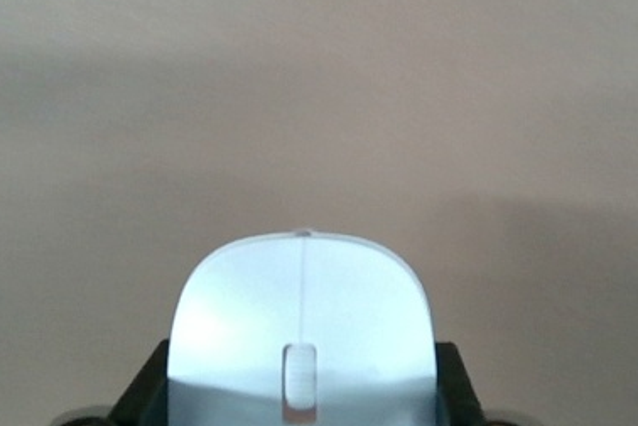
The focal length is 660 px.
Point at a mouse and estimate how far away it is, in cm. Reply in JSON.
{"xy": [302, 360], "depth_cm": 13.0}
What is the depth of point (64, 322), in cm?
27.8
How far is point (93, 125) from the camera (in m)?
0.262
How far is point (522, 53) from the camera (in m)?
0.232
